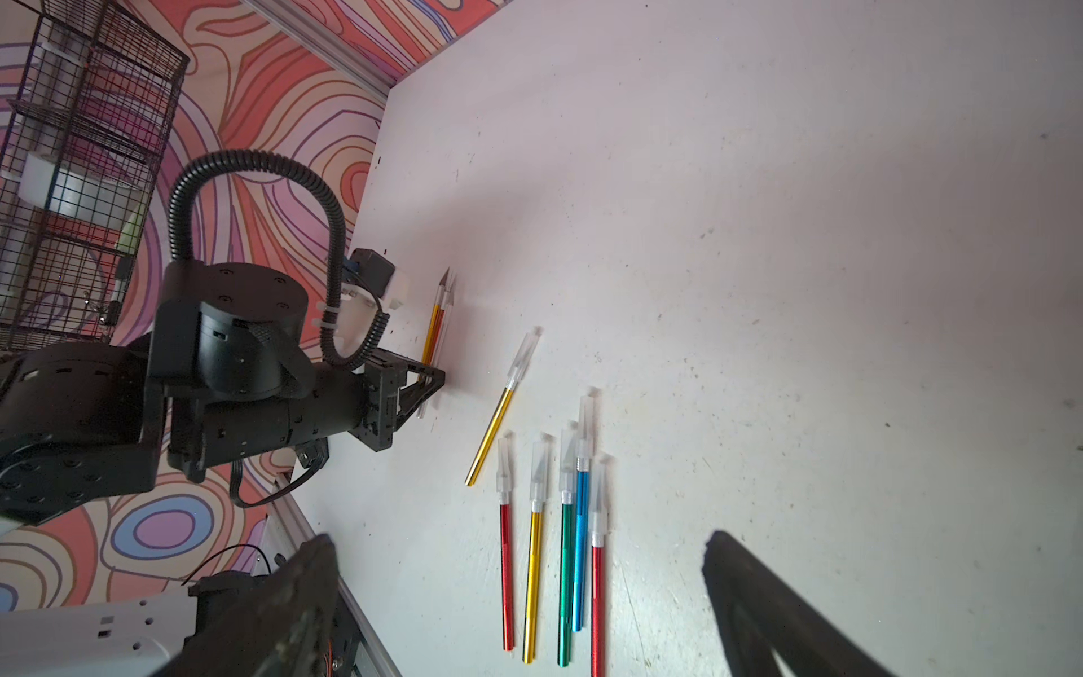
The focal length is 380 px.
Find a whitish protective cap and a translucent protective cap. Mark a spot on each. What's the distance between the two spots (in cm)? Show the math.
Whitish protective cap: pixel (505, 440), depth ~ 33.3 cm
Translucent protective cap: pixel (532, 337), depth ~ 33.8 cm
Offset across the image ~ 8.8 cm
Depth offset = 33.8 - 33.3 = 0.5 cm
Straight-line distance = sqrt(offset across the image**2 + depth offset**2) = sqrt(8.8**2 + 0.5**2) = 8.8 cm
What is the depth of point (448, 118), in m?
0.54
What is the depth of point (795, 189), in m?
0.22
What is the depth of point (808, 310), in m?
0.20
